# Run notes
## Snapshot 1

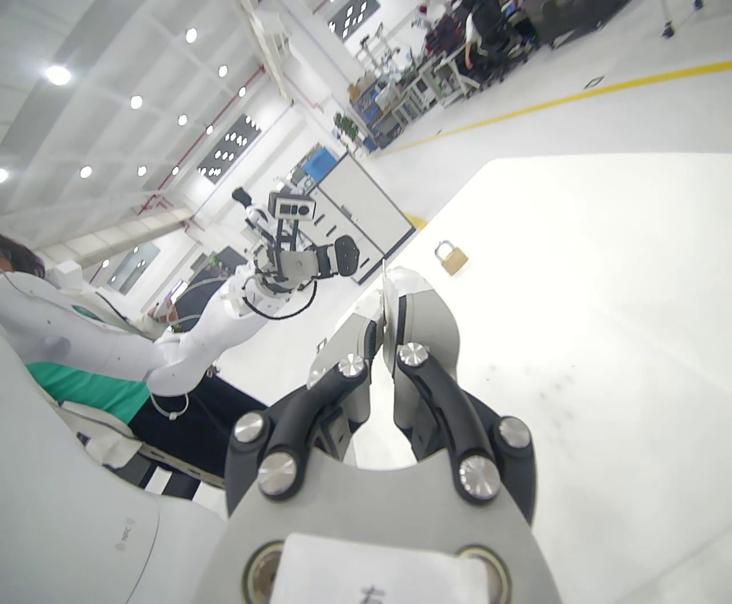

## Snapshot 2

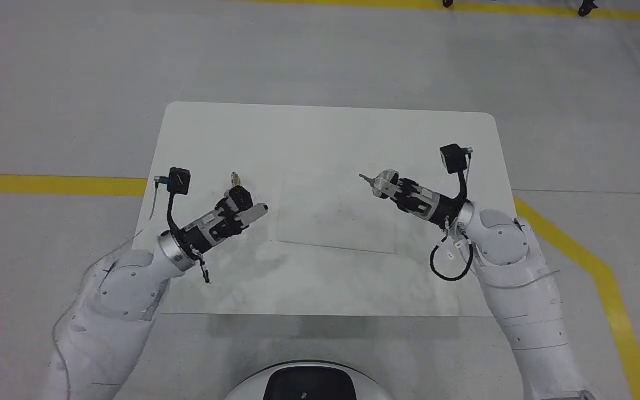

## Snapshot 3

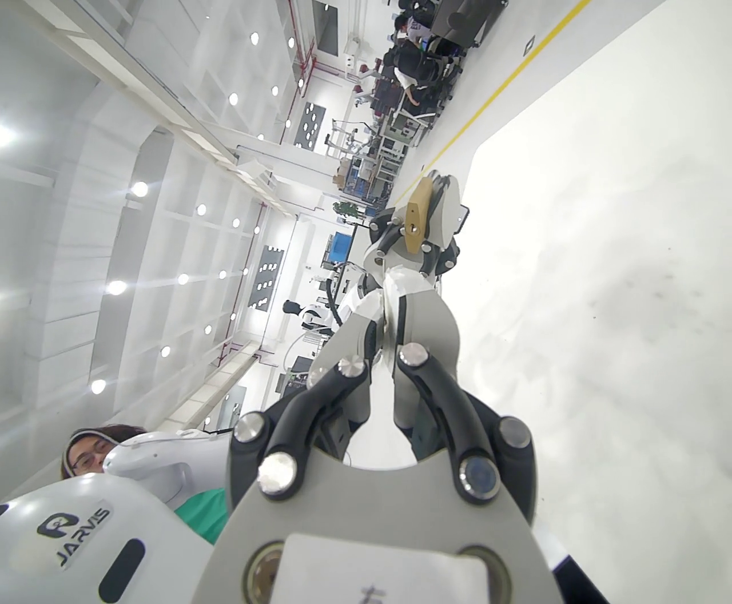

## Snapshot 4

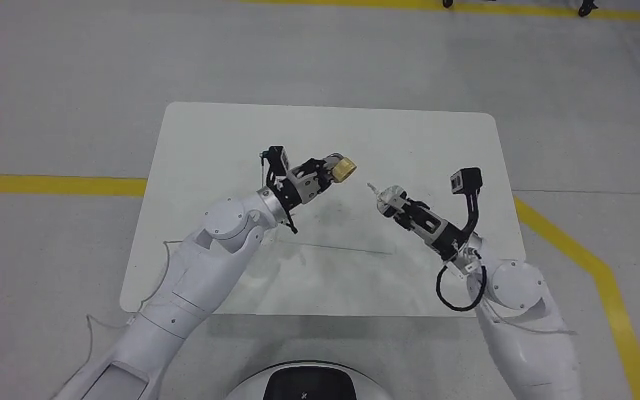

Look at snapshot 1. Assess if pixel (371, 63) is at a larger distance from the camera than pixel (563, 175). Yes.
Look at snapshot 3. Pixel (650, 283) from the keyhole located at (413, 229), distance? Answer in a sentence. Going straight from pixel (650, 283) to the keyhole located at (413, 229) covers 22.0 centimetres.
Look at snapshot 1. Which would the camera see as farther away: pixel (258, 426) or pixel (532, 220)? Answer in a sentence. Looking at pixel (258, 426) and pixel (532, 220), the one further back is pixel (532, 220).
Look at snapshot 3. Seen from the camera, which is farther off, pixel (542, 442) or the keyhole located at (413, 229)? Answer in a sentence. As for pixel (542, 442) and the keyhole located at (413, 229), the farther away is pixel (542, 442).
